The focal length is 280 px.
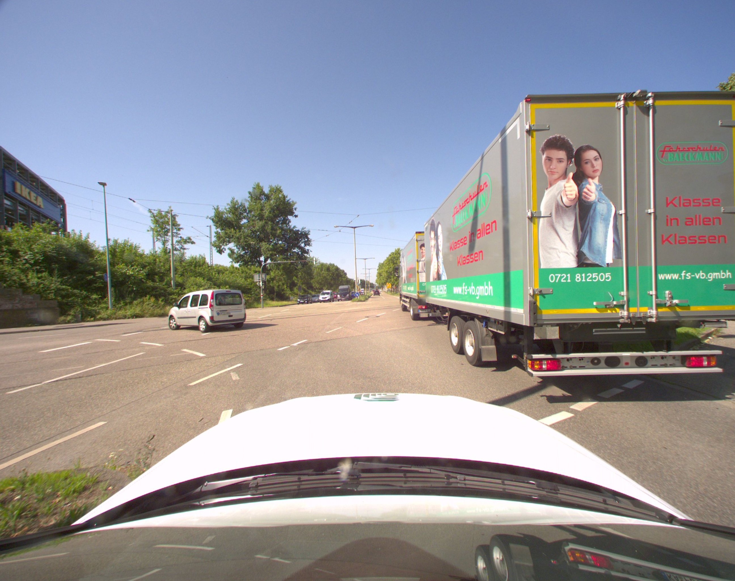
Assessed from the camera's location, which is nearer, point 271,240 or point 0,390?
point 0,390

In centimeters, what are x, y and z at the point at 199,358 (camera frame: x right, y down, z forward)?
(-443, 176, 705)

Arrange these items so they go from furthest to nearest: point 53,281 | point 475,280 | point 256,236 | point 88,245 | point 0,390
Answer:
point 256,236, point 88,245, point 53,281, point 0,390, point 475,280

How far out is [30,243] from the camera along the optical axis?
68.0ft

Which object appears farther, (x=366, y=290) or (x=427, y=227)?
(x=366, y=290)

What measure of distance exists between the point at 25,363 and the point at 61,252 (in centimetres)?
1973

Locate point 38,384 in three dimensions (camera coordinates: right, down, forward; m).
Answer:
(-6.71, 1.90, 5.53)

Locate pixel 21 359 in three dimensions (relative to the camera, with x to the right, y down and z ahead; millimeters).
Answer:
(-10329, 2050, 8082)

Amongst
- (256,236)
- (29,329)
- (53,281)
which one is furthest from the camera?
(256,236)

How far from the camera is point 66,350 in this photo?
9298 millimetres

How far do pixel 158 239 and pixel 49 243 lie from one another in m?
12.8

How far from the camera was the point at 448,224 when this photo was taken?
255 inches

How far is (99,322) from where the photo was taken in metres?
19.9

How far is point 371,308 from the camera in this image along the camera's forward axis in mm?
21641

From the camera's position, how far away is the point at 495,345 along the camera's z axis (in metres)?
4.58

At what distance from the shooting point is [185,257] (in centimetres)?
4146

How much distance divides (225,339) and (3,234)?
25.7 metres

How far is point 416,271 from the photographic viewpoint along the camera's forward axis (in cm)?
1056

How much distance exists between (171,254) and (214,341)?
30765 millimetres

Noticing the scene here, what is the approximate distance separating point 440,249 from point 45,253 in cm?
2915

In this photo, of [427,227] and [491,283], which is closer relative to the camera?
[491,283]

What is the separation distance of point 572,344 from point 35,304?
29.3m

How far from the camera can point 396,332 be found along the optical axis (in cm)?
962
